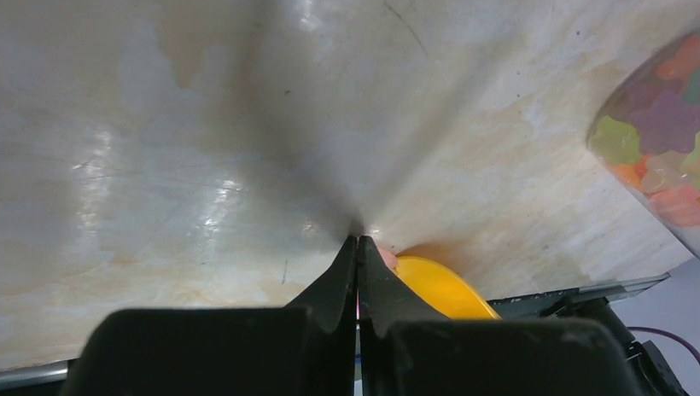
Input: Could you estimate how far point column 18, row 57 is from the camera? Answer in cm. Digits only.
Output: 6.2
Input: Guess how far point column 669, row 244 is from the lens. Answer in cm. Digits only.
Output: 42.0
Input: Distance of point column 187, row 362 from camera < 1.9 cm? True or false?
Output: false
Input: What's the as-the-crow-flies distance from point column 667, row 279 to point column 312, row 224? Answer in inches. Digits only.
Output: 32.2
